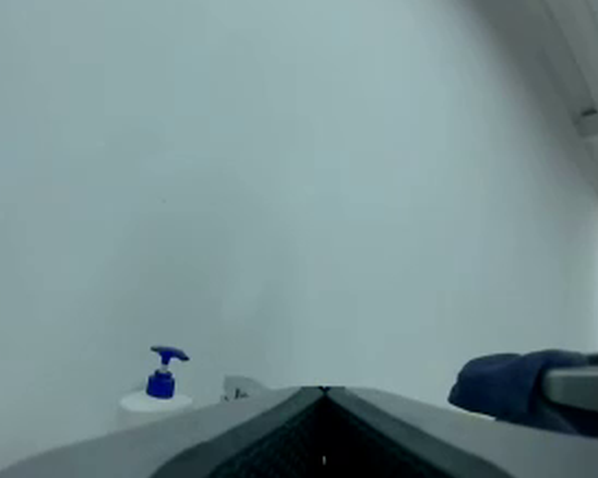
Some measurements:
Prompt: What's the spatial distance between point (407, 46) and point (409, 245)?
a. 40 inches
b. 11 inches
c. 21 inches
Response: c

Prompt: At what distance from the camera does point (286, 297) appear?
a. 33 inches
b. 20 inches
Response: b

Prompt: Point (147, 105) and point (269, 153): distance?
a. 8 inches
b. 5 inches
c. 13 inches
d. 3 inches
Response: a

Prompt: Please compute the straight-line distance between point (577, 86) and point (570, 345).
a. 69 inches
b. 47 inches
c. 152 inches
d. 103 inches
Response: a

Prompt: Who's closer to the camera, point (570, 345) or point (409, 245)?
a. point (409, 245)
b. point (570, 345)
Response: a

